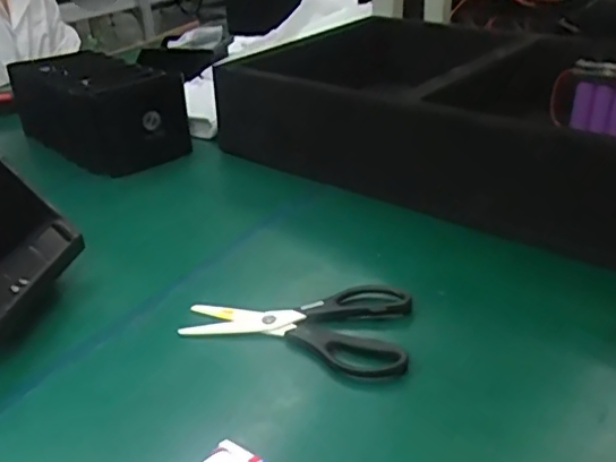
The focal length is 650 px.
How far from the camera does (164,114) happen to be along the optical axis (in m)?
0.820

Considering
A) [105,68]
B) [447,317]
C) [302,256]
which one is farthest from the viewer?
[105,68]

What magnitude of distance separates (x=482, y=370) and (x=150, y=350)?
0.257m

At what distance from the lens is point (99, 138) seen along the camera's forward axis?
79.2cm

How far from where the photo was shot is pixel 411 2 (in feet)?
4.260

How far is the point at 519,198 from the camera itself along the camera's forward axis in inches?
27.13

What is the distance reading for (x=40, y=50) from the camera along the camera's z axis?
1382 millimetres

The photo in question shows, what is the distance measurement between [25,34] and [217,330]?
1089 mm

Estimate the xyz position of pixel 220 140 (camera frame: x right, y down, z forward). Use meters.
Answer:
(-0.116, -0.119, 0.861)

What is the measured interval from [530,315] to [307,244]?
218 mm

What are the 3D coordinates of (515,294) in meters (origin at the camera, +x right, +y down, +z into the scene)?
(0.184, 0.057, 0.582)

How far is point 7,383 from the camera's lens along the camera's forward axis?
0.485 metres

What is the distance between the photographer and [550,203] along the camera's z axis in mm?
675

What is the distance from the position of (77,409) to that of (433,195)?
44.2cm

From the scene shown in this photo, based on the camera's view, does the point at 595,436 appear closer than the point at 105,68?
Yes

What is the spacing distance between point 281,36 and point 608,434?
88.5 centimetres

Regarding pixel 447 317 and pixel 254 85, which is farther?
pixel 254 85

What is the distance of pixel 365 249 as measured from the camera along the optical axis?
0.641 meters

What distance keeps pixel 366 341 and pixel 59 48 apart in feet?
3.973

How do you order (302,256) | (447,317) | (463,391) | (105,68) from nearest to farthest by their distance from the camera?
(463,391) < (447,317) < (302,256) < (105,68)

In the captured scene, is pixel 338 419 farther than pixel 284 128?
No

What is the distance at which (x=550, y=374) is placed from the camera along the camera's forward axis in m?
0.480

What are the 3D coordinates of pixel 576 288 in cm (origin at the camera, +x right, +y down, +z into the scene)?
(24.3, 5.2, 59.6)
